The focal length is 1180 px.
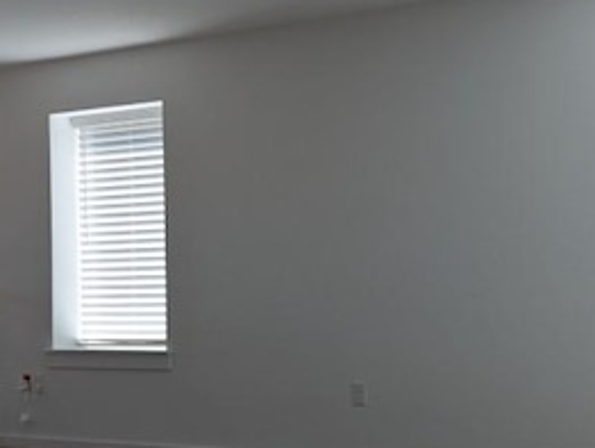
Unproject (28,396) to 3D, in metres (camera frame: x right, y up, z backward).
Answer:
(-1.66, -1.07, -7.28)

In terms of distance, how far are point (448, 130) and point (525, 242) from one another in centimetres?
68

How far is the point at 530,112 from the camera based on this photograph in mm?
5555

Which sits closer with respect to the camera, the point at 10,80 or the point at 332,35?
the point at 332,35

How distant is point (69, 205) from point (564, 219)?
3.22 metres

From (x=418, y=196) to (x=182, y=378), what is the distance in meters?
1.79

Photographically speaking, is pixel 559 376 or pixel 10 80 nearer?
pixel 559 376

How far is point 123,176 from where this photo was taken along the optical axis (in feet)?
23.3

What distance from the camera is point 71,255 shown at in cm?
726

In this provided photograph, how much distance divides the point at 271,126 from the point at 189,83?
0.63m

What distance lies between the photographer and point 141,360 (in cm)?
680

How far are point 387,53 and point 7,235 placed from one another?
9.27ft

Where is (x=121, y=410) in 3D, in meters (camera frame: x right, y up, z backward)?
(-1.03, -1.09, -6.90)

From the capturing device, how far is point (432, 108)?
5852 millimetres

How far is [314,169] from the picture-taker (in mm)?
6243

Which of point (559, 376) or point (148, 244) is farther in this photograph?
point (148, 244)

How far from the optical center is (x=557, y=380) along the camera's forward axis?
5462 millimetres

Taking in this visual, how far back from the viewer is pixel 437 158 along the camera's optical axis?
5.83m

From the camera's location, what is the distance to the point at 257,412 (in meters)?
6.40

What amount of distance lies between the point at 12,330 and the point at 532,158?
3550mm

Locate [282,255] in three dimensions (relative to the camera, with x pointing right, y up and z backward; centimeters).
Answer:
(-8, -17, -634)
